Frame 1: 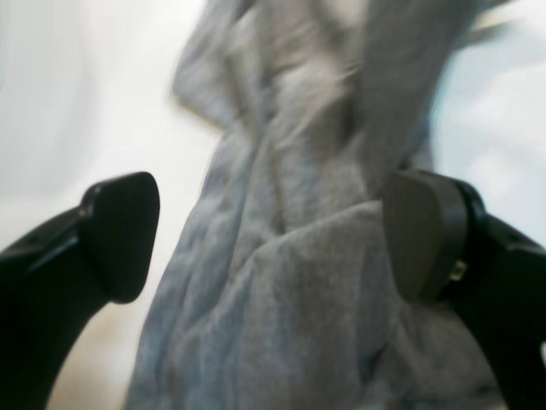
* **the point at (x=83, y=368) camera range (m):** 0.238
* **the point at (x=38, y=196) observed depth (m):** 0.309
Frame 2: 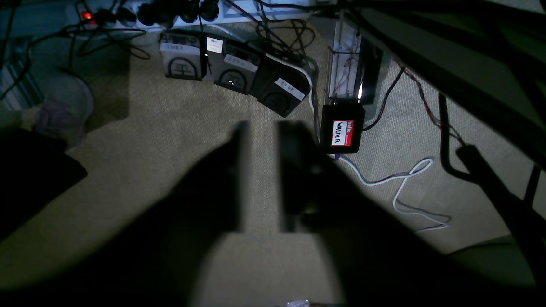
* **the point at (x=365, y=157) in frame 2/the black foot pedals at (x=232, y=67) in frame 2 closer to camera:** black foot pedals at (x=232, y=67) in frame 2
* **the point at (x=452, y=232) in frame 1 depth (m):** 0.065
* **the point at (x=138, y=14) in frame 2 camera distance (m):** 0.422
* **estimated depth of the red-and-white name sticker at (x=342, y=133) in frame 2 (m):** 0.613
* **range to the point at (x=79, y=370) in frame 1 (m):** 0.238
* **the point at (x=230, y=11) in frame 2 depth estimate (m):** 0.448
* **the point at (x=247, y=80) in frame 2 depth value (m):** 0.567
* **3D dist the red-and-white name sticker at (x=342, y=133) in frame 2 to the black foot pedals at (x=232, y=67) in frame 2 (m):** 0.286
